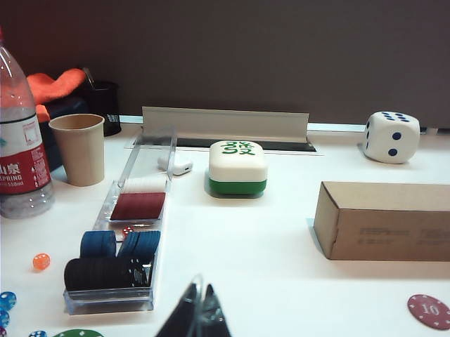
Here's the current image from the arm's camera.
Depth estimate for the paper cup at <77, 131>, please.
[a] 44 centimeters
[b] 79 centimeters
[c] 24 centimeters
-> a
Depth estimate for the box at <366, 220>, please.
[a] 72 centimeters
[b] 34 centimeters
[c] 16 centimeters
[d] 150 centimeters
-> b
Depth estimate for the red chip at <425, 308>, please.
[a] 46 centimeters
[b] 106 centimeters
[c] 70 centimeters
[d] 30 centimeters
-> d
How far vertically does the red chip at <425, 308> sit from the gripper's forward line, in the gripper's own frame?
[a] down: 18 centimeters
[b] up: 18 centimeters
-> a
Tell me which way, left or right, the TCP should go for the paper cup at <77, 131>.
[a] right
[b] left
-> b
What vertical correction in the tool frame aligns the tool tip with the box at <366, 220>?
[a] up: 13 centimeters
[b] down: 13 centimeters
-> b
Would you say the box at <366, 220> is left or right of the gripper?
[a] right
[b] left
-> a
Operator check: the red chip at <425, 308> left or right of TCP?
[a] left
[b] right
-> b
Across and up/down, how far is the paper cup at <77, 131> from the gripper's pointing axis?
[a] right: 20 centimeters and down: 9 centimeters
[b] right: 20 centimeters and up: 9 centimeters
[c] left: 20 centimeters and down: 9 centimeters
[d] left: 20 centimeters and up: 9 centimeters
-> c
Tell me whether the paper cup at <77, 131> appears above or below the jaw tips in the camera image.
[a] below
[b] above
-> b
